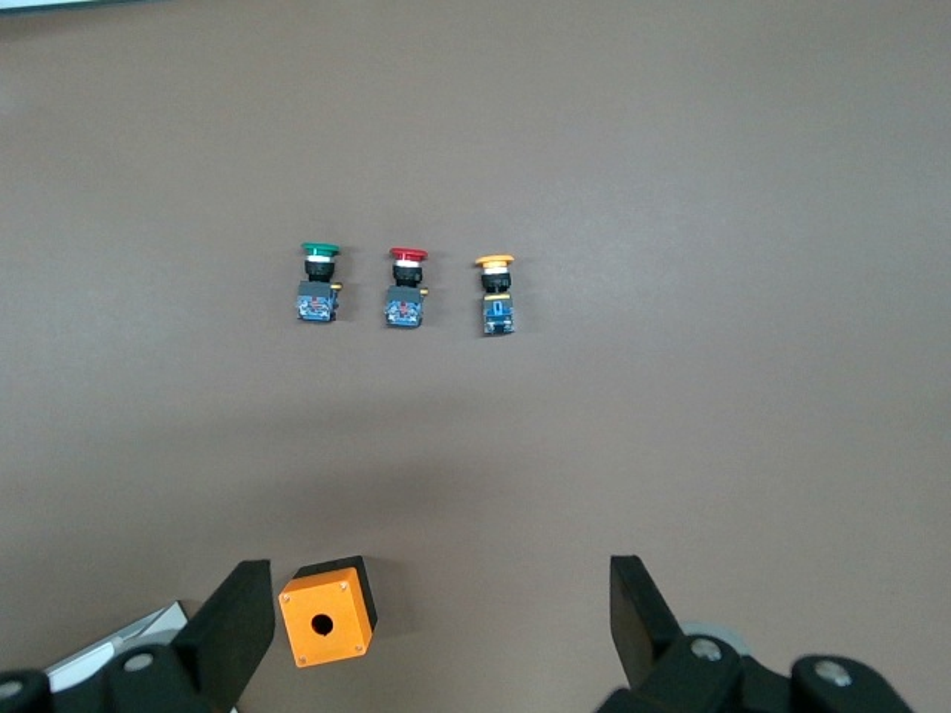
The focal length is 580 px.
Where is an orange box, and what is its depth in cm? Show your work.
Pixel: (329, 609)
Endpoints: (317, 564), (339, 658)
Apparent size = sqrt((339 - 317)^2 + (658 - 564)^2) = 97 px
Real size: about 9.6 cm
Depth = focal length * real size / apparent size = 580 * 9.6 / 97 = 57.4 cm
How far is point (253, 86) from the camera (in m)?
0.59
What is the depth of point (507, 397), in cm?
60.8
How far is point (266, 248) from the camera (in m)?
0.60
